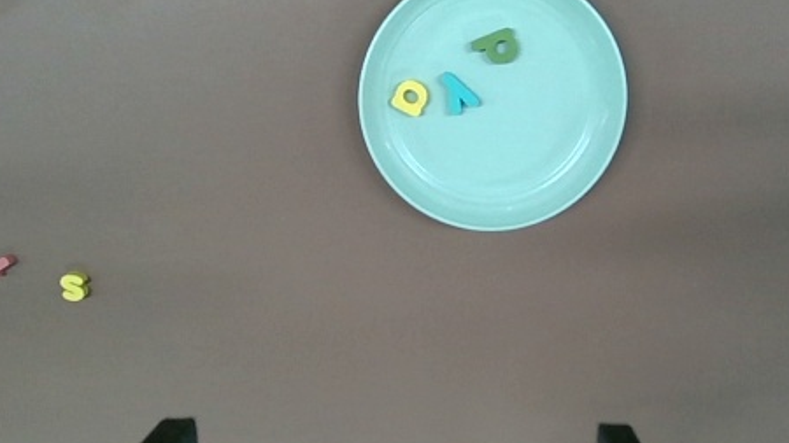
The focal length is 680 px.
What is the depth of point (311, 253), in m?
0.570
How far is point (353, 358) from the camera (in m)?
0.596
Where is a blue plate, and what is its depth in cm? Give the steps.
Pixel: (511, 137)
Opposite edges: (374, 156), (613, 37)
Span in the image = sqrt((613 - 374)^2 + (156 - 37)^2) = 267 px
Physical span: about 19.7 cm
Distance from the camera = focal length * physical span / span in the image = 680 * 19.7 / 267 = 50.2 cm
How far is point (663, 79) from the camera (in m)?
0.518
